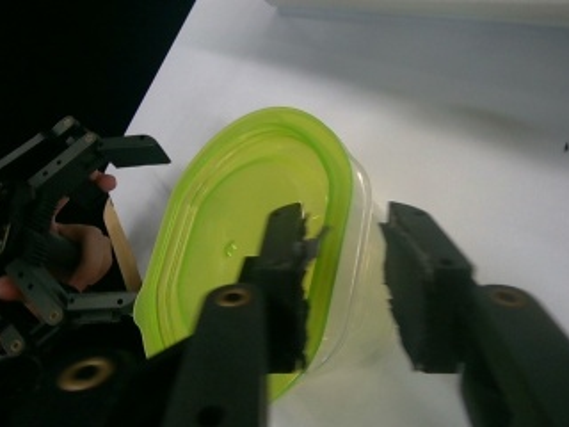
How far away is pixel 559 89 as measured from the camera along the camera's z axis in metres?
0.128

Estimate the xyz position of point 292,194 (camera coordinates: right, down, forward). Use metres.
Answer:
(0.002, -0.005, 0.112)

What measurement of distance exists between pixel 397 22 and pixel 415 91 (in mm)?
47

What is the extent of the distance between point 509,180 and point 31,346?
0.236 meters

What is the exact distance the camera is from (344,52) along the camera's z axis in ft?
0.719

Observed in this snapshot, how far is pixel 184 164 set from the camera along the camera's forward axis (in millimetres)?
321

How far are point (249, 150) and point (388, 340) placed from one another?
0.294 ft

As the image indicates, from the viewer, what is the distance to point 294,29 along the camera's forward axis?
0.870ft

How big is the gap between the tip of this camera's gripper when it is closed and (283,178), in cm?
2.5

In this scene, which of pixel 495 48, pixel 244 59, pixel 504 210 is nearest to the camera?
pixel 504 210

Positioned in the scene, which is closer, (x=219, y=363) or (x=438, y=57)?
(x=219, y=363)

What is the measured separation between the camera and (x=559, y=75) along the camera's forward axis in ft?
0.425

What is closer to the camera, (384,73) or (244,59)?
(384,73)

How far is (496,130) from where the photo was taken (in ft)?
0.460

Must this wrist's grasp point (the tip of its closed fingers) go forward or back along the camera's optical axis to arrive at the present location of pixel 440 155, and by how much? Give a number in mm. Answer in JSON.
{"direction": "forward", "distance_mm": 43}

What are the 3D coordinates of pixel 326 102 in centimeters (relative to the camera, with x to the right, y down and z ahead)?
(2.4, -6.3, 21.7)

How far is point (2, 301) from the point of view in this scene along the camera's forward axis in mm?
217

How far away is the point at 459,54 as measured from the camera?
16.2 centimetres

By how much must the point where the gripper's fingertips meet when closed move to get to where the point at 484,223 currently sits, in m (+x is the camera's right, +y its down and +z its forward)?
(0.055, -0.003, 0.022)

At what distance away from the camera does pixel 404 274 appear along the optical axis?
8.3 centimetres

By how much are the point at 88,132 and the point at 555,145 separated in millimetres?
258

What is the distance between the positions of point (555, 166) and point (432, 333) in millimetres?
89

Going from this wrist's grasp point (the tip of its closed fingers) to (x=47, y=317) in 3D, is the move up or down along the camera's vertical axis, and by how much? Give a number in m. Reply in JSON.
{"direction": "down", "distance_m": 0.047}

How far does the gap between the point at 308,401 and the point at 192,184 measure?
105 mm

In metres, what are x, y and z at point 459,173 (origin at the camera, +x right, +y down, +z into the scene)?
(0.068, -0.016, 0.146)

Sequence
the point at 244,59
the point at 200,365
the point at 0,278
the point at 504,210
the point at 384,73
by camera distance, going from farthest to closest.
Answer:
the point at 244,59
the point at 0,278
the point at 384,73
the point at 504,210
the point at 200,365

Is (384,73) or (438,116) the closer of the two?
(438,116)
